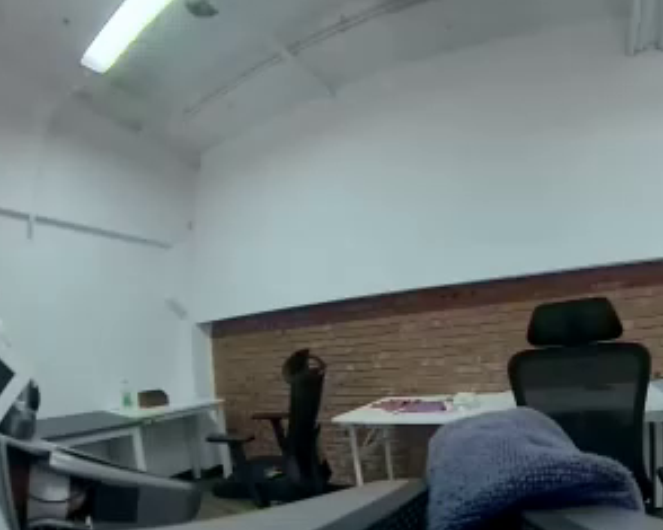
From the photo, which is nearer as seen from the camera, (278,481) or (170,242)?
(278,481)

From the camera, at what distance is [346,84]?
2603 mm

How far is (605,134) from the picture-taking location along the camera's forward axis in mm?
1440

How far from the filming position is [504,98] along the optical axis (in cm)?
183.8

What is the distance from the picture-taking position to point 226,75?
8.721 ft

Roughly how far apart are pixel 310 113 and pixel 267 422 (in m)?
2.502

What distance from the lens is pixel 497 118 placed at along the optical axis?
1.842m

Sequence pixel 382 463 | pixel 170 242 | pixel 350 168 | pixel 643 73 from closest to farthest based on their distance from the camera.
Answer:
pixel 643 73, pixel 382 463, pixel 350 168, pixel 170 242

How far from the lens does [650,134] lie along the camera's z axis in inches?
50.46

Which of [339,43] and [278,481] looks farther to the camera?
[339,43]

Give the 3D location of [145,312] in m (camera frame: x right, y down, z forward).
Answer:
(-1.652, 0.365, 3.067)

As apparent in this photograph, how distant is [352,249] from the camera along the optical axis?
7.538 feet

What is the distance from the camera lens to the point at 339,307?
2.469m

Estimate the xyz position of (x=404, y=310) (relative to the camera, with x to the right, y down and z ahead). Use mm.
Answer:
(456, 284, 2144)

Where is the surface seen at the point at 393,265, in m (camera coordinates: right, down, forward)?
(0.371, -0.004, 2.096)

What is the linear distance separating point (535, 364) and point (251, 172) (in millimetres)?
2740

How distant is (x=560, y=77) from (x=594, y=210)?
891 millimetres

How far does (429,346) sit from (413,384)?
272 millimetres

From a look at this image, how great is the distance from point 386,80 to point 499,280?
65.31 inches

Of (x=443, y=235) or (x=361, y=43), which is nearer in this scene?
(x=443, y=235)

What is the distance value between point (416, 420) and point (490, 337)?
28.70 inches

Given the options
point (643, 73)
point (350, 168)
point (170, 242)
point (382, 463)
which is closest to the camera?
point (643, 73)

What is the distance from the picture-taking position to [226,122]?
3.192 m
